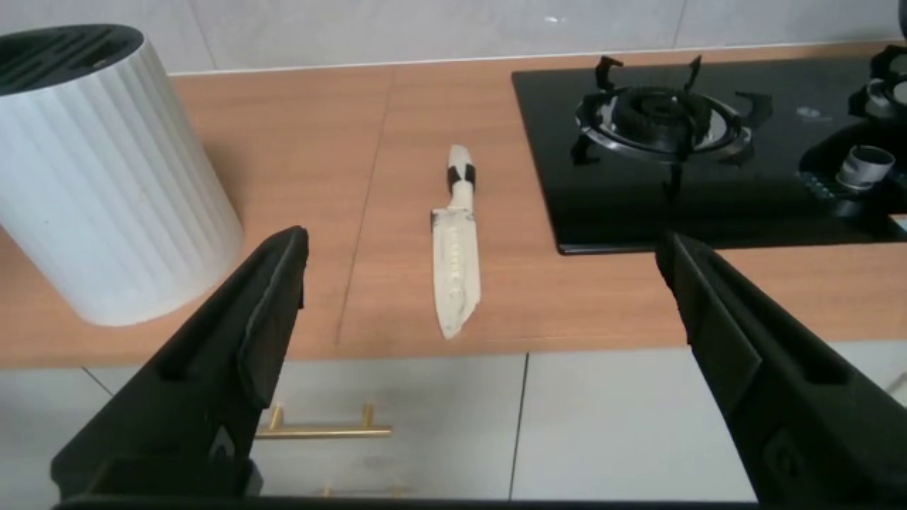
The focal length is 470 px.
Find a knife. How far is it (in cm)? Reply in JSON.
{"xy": [457, 255], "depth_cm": 40.9}
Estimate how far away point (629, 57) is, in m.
0.78
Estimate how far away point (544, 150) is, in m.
0.54
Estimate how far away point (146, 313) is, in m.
0.39
